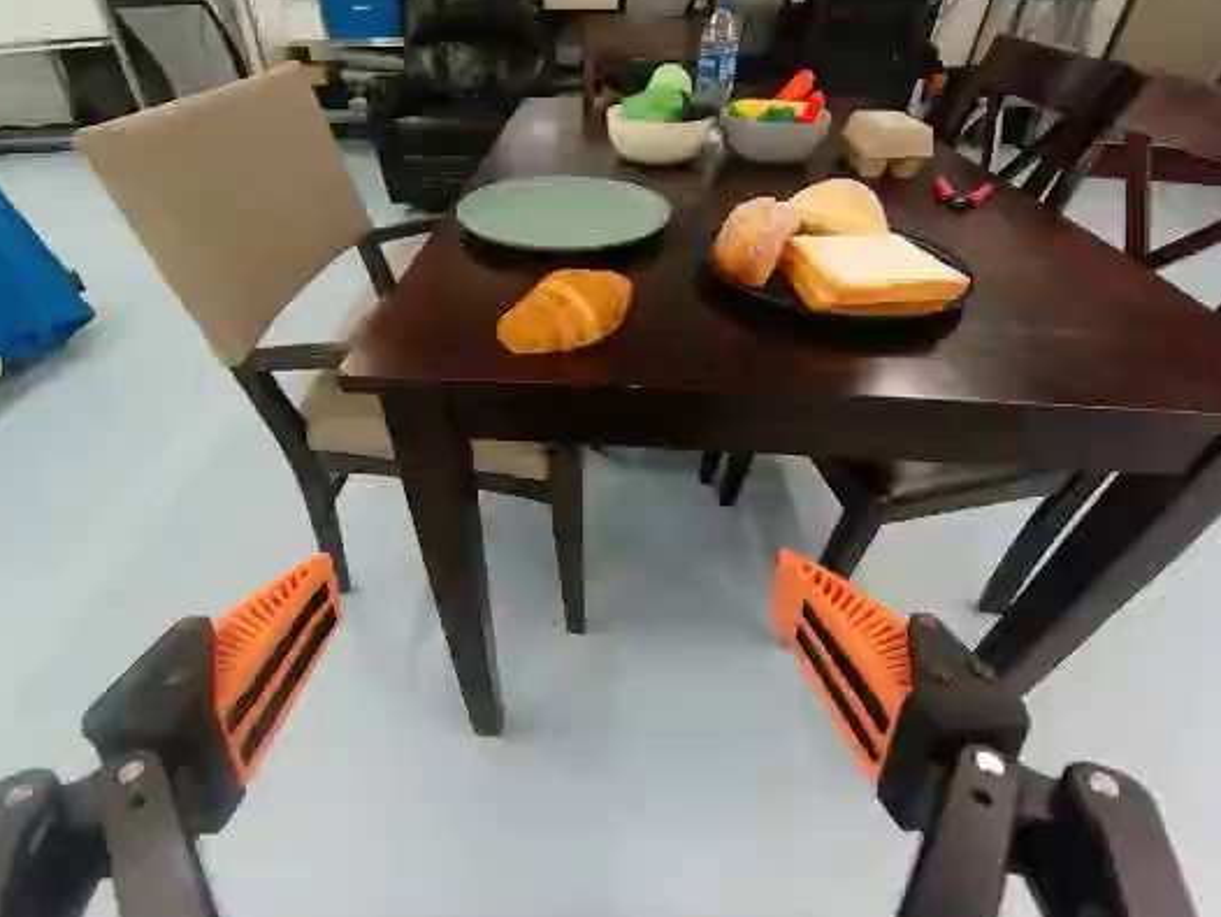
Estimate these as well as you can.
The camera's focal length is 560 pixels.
Prompt: What gripper opening do I need for the golden-brown croissant?
Response: 2.7 inches

Prompt: Could you tell me how long the golden-brown croissant is in the real world?
Response: 4.1 inches

Prompt: I'm wondering whether the rounded bread roll is less wide than 6 inches. Reply YES or NO.
Response: YES

Prompt: Work out which of the white bowl near (658, 145) and the dark table leg is closer to the camera.
Response: the dark table leg

Prompt: Is it the round green plate near (565, 212) or the dark wooden table that's closer to the camera?
Response: the dark wooden table

